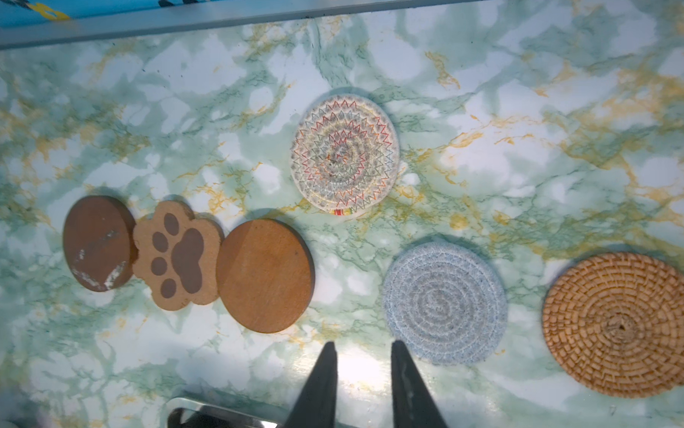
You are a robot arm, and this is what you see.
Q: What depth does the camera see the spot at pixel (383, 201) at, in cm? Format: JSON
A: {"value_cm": 23.7}
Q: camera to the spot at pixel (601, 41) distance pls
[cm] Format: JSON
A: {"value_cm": 18.5}
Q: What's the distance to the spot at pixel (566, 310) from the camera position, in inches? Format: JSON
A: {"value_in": 7.7}
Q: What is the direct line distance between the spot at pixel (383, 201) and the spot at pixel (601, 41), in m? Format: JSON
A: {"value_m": 0.206}
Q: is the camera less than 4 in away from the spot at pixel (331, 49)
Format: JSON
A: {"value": false}
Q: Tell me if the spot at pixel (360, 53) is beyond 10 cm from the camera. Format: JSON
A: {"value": true}
